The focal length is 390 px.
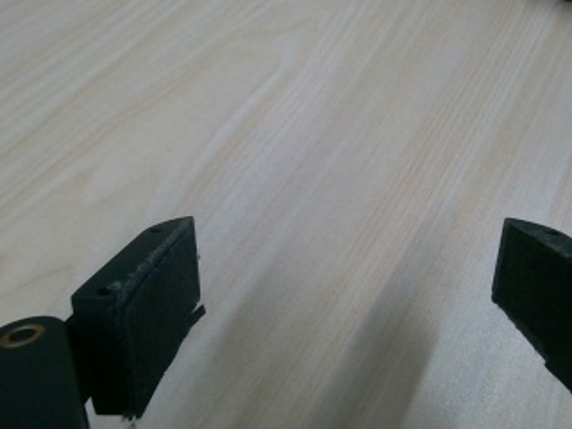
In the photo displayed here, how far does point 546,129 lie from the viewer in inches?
6.02

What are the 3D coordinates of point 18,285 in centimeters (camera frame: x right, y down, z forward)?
(-8.6, 2.3, 13.0)

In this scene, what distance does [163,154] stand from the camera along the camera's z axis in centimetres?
15.1

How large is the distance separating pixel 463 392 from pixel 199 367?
0.080 m

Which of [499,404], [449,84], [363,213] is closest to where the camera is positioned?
[499,404]

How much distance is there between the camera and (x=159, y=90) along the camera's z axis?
16.5cm

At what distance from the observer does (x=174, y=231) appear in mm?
85

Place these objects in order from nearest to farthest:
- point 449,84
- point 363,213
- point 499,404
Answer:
point 499,404 → point 363,213 → point 449,84

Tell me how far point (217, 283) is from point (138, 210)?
0.040 metres

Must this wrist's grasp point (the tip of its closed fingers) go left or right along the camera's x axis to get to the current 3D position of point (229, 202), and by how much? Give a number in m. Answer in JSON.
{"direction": "left", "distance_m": 0.038}

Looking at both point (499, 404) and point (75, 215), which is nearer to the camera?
point (499, 404)

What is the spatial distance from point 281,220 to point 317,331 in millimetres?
40

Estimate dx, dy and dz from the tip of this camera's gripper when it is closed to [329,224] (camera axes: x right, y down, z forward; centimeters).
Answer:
(-0.2, -0.4, 2.5)

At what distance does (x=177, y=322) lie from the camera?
0.275ft

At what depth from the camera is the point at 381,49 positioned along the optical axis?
17.3cm

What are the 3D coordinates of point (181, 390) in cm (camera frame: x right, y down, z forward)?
(-3.1, 5.2, 11.6)

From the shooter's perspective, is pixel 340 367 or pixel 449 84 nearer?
pixel 340 367

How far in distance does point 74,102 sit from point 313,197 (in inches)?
4.16

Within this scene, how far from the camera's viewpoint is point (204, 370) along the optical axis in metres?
0.118

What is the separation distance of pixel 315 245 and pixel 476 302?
0.186 feet

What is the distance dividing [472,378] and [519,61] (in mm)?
141

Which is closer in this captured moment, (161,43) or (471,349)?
(471,349)

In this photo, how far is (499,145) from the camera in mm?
150

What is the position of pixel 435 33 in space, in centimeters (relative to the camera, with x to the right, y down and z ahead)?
(7.0, -8.5, 17.7)

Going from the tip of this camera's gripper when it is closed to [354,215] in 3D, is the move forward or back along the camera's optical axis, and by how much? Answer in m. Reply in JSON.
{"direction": "forward", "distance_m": 0.026}

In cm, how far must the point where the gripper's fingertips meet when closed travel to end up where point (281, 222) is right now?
3.2

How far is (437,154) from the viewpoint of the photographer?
14.9 cm
